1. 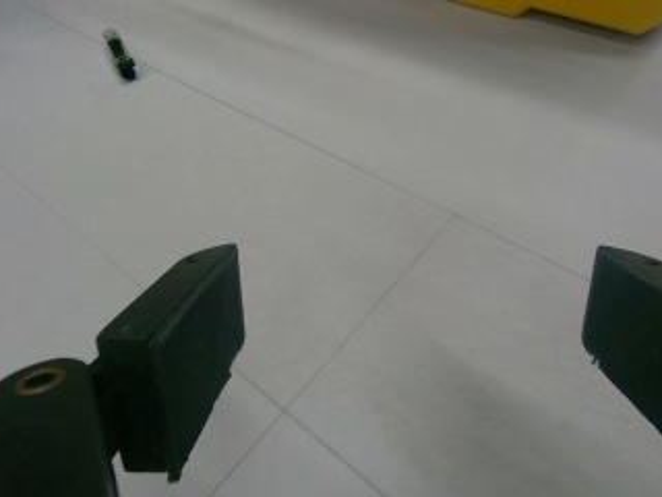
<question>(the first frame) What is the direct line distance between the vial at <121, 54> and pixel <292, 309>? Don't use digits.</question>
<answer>twenty centimetres</answer>
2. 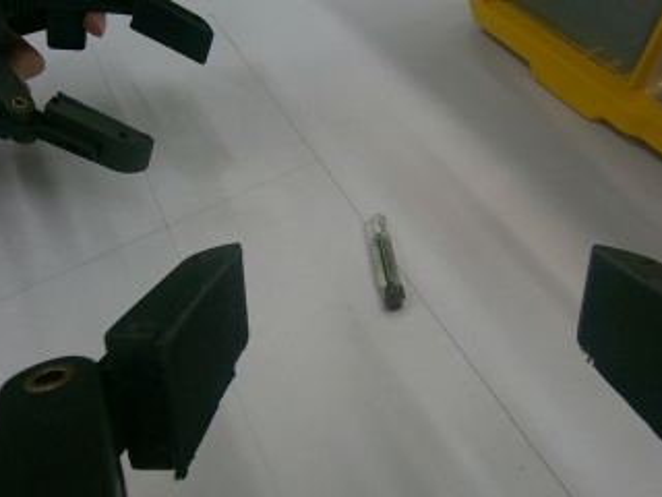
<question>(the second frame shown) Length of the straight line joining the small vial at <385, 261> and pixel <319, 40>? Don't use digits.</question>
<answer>twenty-one centimetres</answer>
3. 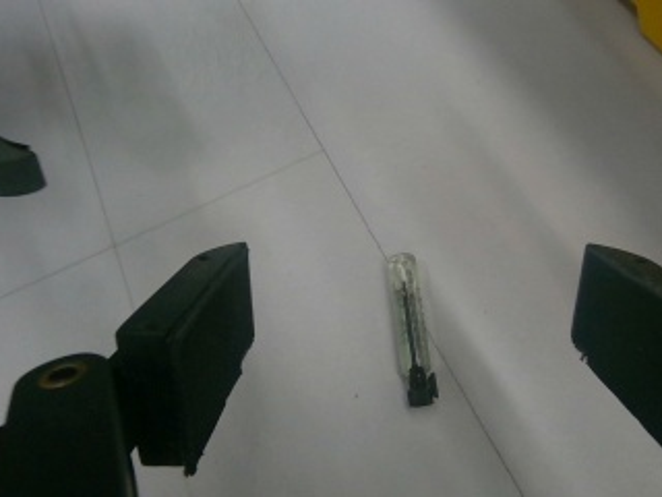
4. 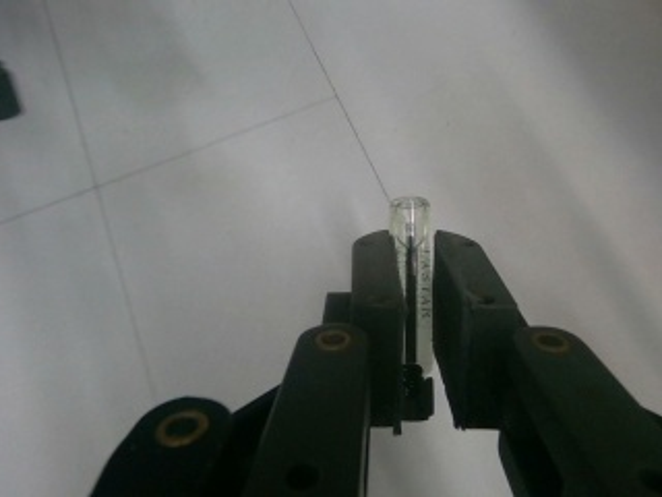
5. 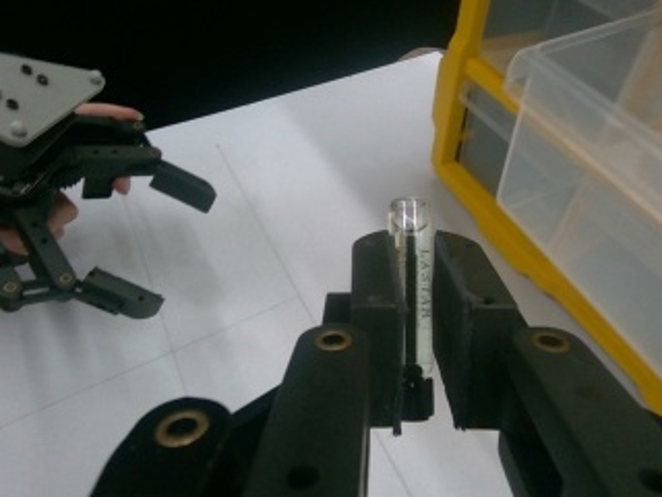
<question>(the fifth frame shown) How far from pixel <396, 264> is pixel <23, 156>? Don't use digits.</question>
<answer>twenty-four centimetres</answer>
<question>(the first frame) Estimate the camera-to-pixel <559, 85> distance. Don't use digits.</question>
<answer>twenty-one centimetres</answer>
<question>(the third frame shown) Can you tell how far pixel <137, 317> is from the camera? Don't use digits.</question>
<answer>seven centimetres</answer>
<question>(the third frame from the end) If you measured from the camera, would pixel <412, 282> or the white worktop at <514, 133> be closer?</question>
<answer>pixel <412, 282></answer>
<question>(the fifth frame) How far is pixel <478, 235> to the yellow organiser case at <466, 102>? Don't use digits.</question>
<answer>eleven centimetres</answer>
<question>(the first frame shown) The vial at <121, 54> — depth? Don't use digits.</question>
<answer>twenty-seven centimetres</answer>
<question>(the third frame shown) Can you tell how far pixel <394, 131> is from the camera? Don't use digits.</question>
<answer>nineteen centimetres</answer>
